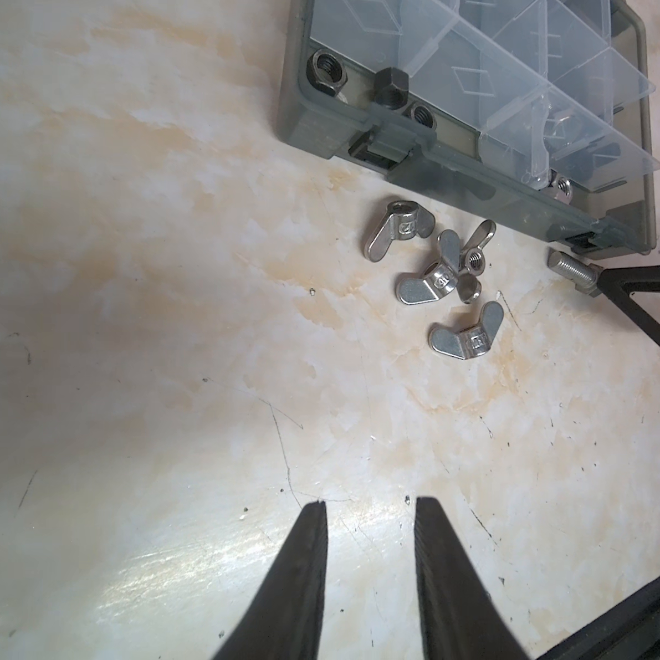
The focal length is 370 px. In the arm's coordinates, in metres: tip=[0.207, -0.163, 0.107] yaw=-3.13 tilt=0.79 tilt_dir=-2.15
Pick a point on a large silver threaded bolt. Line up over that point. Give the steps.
Large silver threaded bolt: pixel (582, 273)
Going straight down, the gripper lands at: (266, 459)
Offset right in the picture: about 0.241 m
Offset up in the picture: about 0.114 m
Picture right, in the arm's axes = (cos(yaw), sin(yaw)) = (cos(-3.13), sin(-3.13)) = (-1.000, -0.012)
Picture up, in the arm's axes = (-sin(yaw), cos(yaw)) = (0.012, -1.000)
Move = offset right * picture right + offset up * picture up = 0.241 * (-1.000, -0.012) + 0.114 * (0.012, -1.000) = (-0.240, -0.117) m
New position = tip + move = (0.207, -0.163) + (-0.240, -0.117) = (-0.033, -0.280) m
Length of the move = sqrt((-0.240)^2 + (-0.117)^2) = 0.267 m
Lined up to begin with (within 0.02 m)? 0.267 >= 0.02, so no
